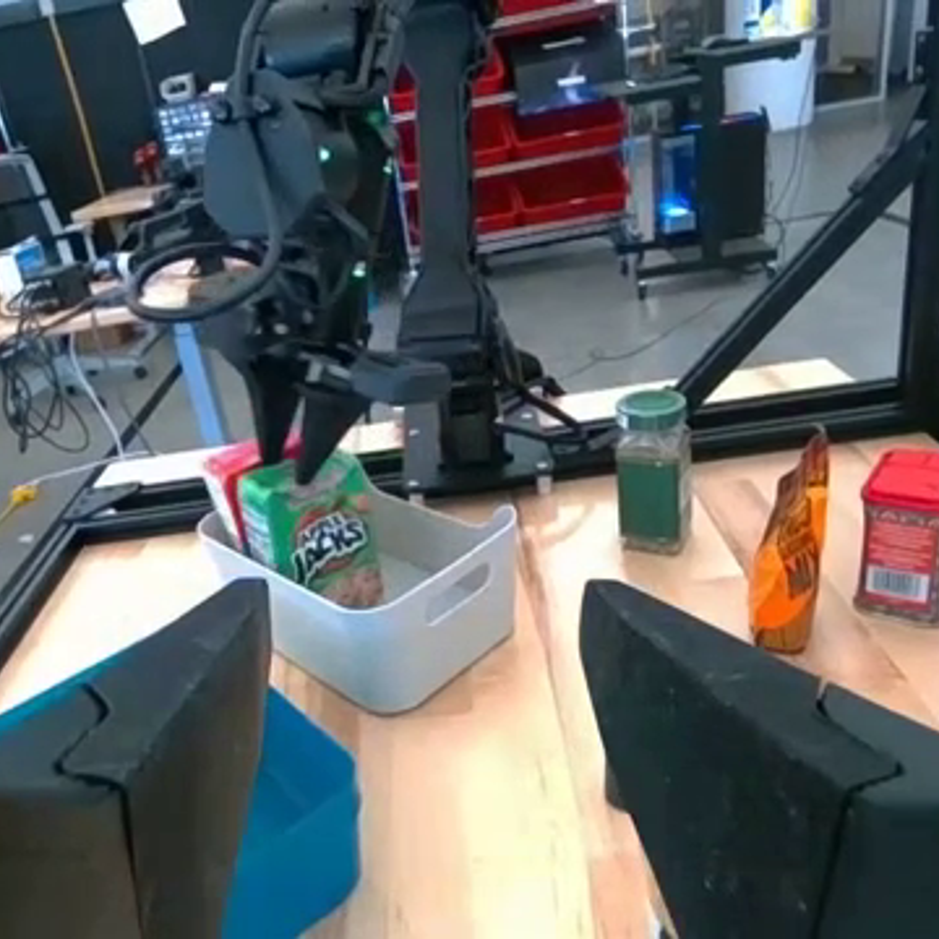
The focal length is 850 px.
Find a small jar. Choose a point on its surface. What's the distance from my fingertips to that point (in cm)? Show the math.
Where the fingertips would meet: at (432, 625), depth ~ 11.0 cm
Small jar: at (650, 455), depth ~ 56.2 cm
Ahead = object depth - fingertip depth = 56.2 - 11.0 = 45.2 cm
Right of the fingertips ~ 18.7 cm
Down from the fingertips ~ -3.4 cm
Total distance = sqrt(ahead**2 + right**2 + down**2) = sqrt(45.2**2 + 18.7**2 + (-3.4)**2) = 49.0 cm
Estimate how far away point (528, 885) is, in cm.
38.0
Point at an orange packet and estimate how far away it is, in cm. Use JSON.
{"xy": [783, 582], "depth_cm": 46.1}
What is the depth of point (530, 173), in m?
4.260
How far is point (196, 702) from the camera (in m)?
0.075
